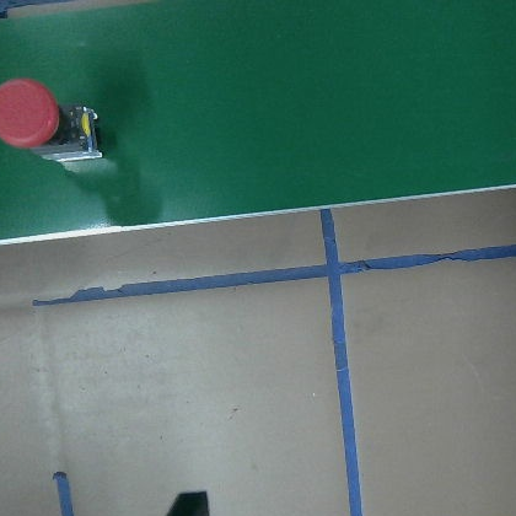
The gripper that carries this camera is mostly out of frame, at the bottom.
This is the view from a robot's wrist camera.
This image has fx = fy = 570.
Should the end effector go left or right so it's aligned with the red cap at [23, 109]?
left

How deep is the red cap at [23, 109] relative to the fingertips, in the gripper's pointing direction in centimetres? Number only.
19

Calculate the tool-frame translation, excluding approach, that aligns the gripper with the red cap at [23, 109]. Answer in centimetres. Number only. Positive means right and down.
[-19, -15]

